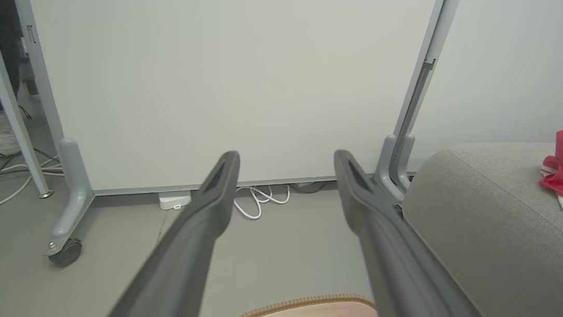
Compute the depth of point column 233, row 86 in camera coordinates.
approximately 26 in

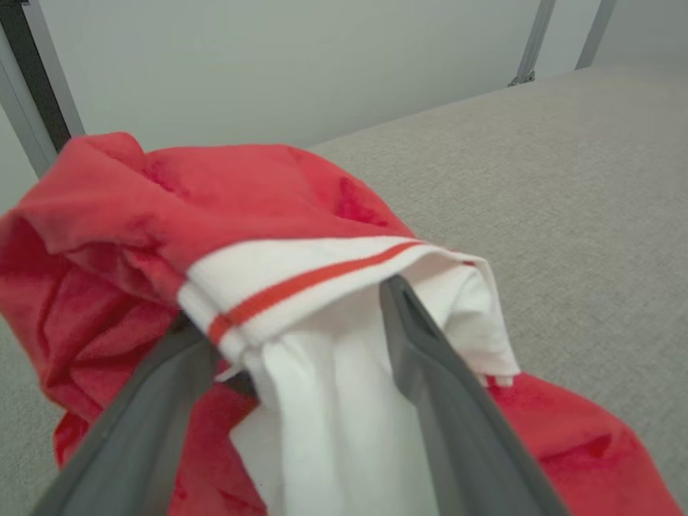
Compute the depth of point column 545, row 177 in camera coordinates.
approximately 14 in

